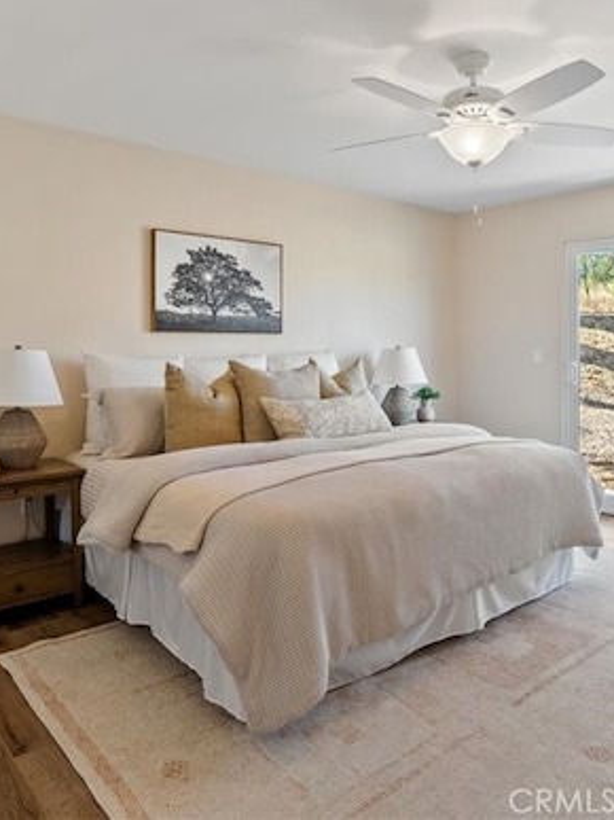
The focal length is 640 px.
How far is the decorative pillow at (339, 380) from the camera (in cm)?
407.4
